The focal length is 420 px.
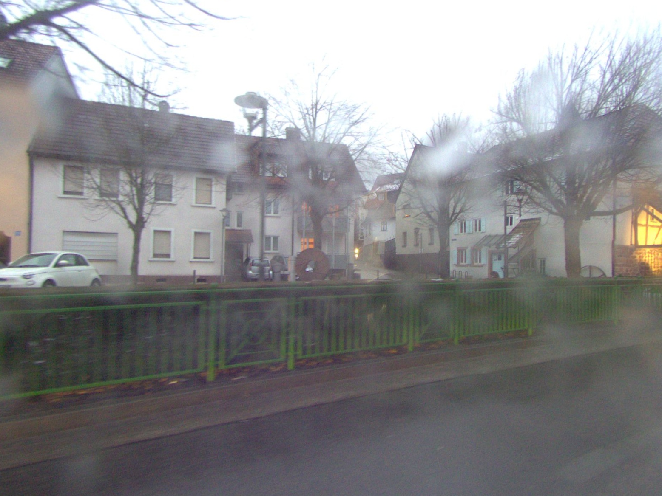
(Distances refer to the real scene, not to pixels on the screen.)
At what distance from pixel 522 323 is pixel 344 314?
13.2 ft

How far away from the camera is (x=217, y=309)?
4581 mm

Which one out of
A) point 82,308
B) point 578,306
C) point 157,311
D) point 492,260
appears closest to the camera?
point 82,308

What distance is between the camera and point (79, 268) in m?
13.1

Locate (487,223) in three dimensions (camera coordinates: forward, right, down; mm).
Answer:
(30922, 11237, -1718)

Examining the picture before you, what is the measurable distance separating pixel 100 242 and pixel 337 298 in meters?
19.1

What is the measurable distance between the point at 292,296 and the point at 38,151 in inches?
791

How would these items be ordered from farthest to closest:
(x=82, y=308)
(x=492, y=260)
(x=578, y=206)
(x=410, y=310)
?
(x=492, y=260) > (x=578, y=206) > (x=410, y=310) > (x=82, y=308)

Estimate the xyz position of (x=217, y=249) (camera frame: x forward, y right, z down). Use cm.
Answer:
(2317, -640, 10)

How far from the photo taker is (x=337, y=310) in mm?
5558

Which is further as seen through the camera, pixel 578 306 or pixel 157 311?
pixel 578 306

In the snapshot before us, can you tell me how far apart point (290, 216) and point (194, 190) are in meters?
10.5

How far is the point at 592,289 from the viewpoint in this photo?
922 centimetres

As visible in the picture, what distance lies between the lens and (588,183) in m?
12.6

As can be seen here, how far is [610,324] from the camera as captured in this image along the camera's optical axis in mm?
8896

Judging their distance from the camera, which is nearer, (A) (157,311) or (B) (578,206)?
(A) (157,311)

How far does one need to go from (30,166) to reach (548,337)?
22.1 meters

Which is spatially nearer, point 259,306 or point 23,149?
point 259,306

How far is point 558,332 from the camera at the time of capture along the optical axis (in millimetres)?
7949

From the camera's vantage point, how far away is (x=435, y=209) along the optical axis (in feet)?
63.2

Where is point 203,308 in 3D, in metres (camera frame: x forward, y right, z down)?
(4.50, -1.39, 0.63)

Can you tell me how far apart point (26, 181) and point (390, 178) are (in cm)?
1708

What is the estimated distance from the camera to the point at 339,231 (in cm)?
3348
